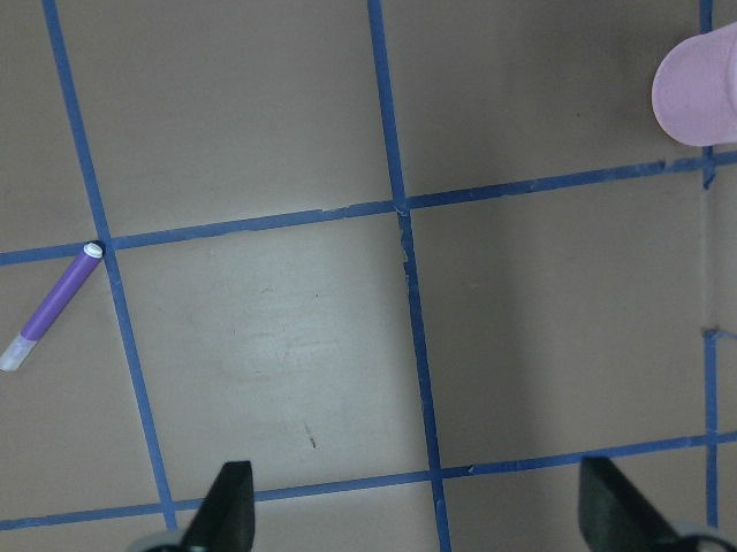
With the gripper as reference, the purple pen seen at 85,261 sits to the left.
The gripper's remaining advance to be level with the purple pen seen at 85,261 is 10 inches.
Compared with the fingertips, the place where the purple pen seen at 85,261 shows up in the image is higher.
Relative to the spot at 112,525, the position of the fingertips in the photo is higher.
